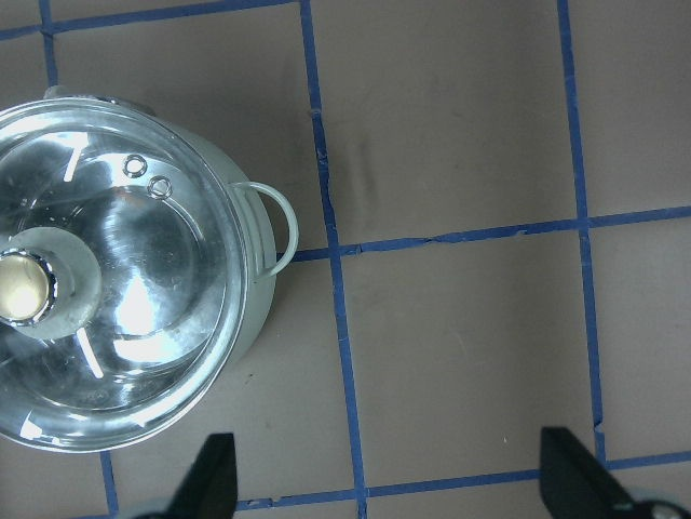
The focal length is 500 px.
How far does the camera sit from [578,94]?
0.467 metres

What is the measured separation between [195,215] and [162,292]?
72 mm

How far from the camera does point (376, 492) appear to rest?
1.620 feet

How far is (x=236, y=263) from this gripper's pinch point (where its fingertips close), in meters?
0.220

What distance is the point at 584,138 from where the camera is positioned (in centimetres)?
47.0

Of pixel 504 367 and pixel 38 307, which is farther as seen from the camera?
pixel 504 367

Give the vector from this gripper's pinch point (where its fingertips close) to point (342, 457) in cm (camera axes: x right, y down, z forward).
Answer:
(-2.0, 13.9, 33.2)

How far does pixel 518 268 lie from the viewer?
1.571ft

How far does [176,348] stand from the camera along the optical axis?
418 mm

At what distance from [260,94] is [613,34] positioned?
0.335 meters

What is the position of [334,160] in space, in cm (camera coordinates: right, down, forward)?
(-1.7, -9.0, 47.2)

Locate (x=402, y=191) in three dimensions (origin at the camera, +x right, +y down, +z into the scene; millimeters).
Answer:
(48, -61, 474)

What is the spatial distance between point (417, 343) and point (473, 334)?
5.5 cm

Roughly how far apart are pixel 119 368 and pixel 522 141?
16.00 inches

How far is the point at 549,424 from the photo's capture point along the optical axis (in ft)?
1.605

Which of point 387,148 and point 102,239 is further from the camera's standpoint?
point 387,148

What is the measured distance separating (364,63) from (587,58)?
0.686 feet

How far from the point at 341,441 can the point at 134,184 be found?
12.04 inches

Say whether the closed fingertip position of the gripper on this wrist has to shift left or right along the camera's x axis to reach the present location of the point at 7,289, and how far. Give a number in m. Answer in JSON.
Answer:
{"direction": "left", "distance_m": 0.208}

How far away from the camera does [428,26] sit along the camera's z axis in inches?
18.25

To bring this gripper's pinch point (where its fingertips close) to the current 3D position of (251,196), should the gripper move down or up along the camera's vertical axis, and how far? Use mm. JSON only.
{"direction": "up", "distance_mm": 107}

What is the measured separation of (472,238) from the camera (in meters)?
0.477

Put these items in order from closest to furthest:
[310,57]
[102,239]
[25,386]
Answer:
[25,386], [102,239], [310,57]

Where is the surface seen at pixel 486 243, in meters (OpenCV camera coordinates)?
(0.128, -0.012, 0.477)

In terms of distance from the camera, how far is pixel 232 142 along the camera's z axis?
1.546 feet

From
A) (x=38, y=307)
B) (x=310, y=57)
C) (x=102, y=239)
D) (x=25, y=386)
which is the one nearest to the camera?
(x=38, y=307)

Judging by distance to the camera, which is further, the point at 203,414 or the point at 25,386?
the point at 203,414
